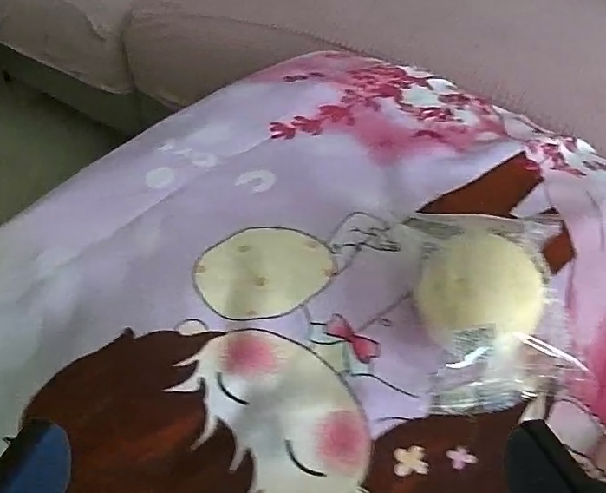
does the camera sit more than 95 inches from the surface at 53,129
no

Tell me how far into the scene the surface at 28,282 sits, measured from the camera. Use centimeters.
25.5 centimeters

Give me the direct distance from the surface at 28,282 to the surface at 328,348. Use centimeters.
16.1 centimeters

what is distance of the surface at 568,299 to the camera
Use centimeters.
24.6 centimeters

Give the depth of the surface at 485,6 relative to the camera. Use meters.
0.553 meters

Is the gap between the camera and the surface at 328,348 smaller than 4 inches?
no

